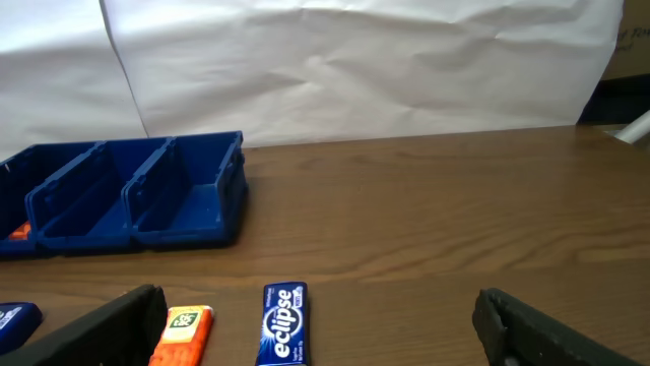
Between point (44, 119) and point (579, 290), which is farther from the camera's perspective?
point (44, 119)

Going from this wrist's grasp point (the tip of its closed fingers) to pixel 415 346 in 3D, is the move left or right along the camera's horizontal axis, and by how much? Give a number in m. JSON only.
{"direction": "right", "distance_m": 0.073}

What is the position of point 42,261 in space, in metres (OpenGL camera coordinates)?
(-0.319, -0.086, -0.375)

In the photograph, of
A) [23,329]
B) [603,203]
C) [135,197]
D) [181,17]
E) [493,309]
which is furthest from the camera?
[181,17]

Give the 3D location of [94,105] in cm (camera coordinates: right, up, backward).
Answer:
(-38.4, 13.6, -55.5)

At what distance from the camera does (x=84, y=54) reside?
0.511 meters

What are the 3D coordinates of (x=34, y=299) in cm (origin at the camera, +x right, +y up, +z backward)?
(-28.6, -11.2, -32.6)

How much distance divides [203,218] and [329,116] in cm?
28.6

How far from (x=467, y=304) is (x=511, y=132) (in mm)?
445

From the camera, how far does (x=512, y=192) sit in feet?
1.467

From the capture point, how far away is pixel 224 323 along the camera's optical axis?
0.957 ft

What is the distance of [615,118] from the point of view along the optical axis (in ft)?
2.147

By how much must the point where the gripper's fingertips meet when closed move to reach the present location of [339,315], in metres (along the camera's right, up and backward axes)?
(0.014, -0.083, -0.193)

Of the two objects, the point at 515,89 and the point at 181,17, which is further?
the point at 515,89

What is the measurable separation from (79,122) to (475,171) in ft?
2.170

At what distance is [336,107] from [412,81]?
0.450ft

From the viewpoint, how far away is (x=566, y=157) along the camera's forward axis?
0.529 meters

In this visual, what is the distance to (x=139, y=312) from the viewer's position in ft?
0.275

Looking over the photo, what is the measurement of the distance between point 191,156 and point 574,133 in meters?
0.666

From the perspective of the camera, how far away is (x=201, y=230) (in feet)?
1.166

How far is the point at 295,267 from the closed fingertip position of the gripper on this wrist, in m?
0.255

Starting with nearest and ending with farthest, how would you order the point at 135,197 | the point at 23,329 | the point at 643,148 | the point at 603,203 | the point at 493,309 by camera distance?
the point at 493,309 < the point at 23,329 < the point at 135,197 < the point at 603,203 < the point at 643,148

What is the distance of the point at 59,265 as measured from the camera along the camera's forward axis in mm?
367

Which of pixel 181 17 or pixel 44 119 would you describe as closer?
pixel 181 17

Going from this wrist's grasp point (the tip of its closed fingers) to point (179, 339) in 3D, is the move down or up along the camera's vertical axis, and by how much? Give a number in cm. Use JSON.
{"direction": "down", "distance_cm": 8.9}

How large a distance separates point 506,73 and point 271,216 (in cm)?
47.3

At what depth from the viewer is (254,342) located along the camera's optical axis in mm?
274
